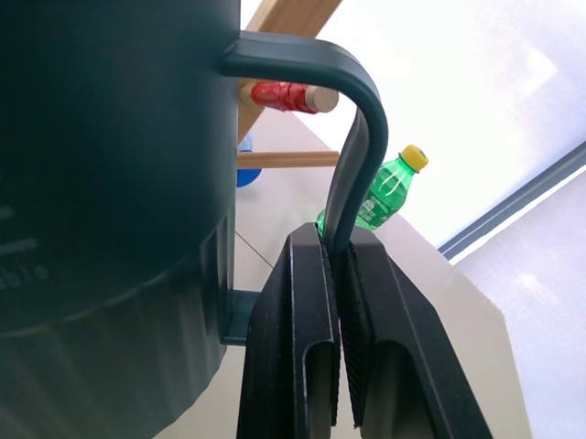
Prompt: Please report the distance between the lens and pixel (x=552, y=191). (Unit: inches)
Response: 31

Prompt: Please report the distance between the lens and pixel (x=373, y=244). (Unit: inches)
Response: 3

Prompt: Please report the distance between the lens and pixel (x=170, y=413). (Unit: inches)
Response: 4

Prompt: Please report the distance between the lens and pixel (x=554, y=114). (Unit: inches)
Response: 29

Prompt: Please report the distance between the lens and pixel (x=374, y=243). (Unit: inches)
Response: 3

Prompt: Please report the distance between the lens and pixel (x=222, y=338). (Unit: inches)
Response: 4

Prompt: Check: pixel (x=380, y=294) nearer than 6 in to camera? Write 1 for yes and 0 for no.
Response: 1

